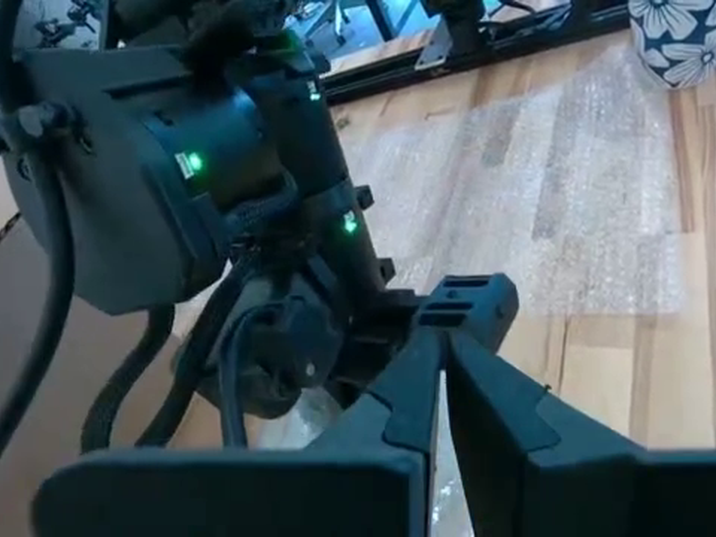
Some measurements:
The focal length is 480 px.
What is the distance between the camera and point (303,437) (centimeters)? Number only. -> 40.1
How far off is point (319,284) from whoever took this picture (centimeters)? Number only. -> 21.9
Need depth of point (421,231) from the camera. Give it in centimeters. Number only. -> 49.8
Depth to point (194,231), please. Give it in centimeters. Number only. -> 14.6
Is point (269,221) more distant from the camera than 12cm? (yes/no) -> Yes.
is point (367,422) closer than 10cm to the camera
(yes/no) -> Yes.
